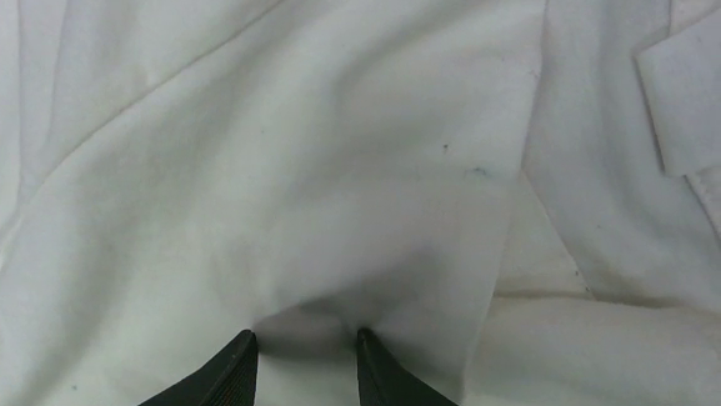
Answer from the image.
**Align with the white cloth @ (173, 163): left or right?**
left

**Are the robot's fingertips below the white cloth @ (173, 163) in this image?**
yes

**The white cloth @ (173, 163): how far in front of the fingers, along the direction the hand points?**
1.8 in

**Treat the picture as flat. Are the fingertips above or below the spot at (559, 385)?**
above

